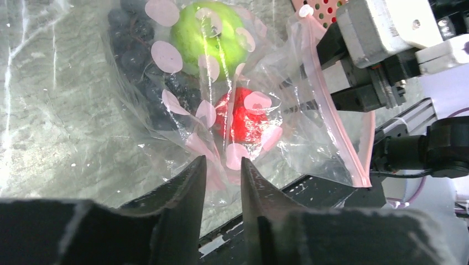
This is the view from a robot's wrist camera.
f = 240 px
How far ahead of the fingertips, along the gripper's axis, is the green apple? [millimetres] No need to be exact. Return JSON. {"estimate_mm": 107}
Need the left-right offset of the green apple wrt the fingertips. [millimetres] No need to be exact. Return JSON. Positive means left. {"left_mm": 24}
